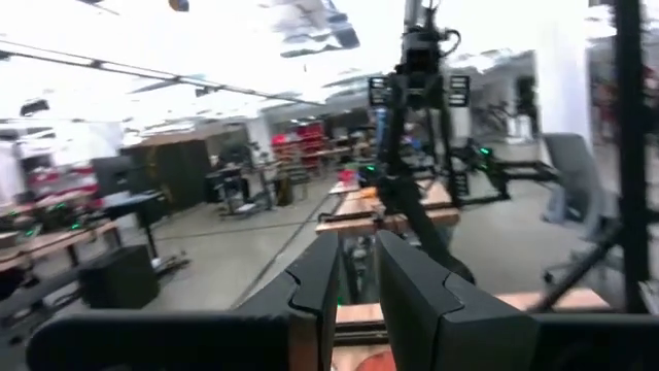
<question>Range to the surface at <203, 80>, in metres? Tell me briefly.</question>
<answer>About 5.59 m.</answer>
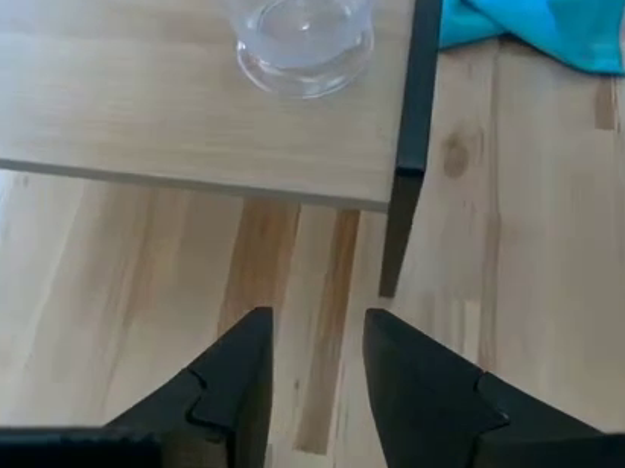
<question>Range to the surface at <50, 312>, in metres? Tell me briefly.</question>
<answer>About 0.35 m.</answer>
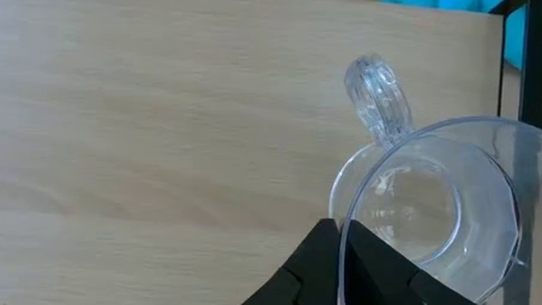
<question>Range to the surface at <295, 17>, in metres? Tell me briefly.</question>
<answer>About 0.20 m.</answer>
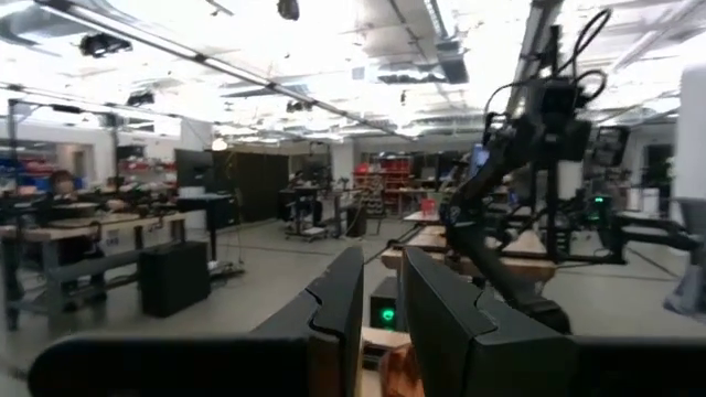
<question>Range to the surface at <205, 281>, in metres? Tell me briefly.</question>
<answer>About 3.78 m.</answer>
